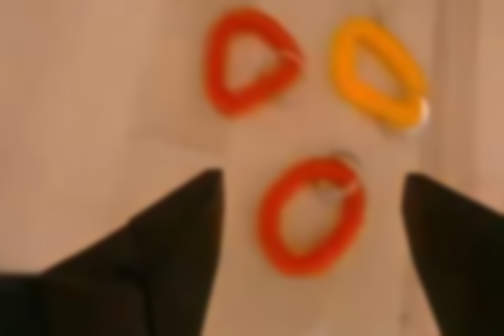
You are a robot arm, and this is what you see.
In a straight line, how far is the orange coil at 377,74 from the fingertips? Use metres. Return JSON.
{"result_m": 0.122}
